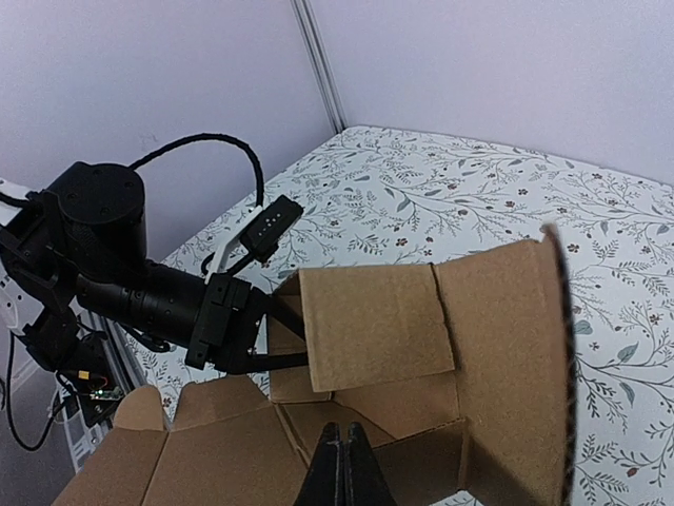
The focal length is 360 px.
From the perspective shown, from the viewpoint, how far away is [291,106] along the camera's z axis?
818mm

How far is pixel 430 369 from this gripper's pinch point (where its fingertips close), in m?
0.036

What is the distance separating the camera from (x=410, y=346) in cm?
11.1

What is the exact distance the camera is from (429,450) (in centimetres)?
10.8

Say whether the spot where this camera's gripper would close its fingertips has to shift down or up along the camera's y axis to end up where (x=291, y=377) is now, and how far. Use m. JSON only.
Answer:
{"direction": "down", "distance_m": 0.045}

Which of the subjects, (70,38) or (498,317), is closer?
(498,317)

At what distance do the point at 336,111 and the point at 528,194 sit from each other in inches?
22.31

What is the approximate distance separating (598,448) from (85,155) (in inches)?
32.67

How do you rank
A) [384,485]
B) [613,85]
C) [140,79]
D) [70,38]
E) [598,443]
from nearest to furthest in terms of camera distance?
[384,485] → [598,443] → [613,85] → [70,38] → [140,79]

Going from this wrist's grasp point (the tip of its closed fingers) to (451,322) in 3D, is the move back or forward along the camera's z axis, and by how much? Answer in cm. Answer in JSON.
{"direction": "forward", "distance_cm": 2.3}

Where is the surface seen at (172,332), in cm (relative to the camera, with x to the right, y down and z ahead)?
(-11.9, 5.9, 23.5)

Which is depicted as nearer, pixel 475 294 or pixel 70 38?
pixel 475 294

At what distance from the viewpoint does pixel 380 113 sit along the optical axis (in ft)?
2.643

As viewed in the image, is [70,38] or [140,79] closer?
[70,38]

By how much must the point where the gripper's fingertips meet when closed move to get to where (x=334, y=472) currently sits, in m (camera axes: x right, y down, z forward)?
(-0.002, -0.005, -0.026)

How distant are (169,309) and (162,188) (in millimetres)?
517

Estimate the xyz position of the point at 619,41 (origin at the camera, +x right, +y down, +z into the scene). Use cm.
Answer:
(41.1, -30.6, 35.0)

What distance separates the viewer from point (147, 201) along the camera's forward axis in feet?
2.119

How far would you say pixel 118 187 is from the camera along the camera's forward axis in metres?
0.192

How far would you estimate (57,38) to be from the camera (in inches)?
16.44

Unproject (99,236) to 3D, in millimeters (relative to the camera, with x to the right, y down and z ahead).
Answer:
(-139, -8, 177)

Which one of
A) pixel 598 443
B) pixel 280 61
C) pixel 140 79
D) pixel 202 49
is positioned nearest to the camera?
pixel 598 443

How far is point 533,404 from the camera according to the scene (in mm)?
87

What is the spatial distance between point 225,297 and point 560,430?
20.3 centimetres

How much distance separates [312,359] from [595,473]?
28.7 cm

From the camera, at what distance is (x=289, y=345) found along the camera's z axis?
27.1 centimetres

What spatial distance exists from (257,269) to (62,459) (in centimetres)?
41.9
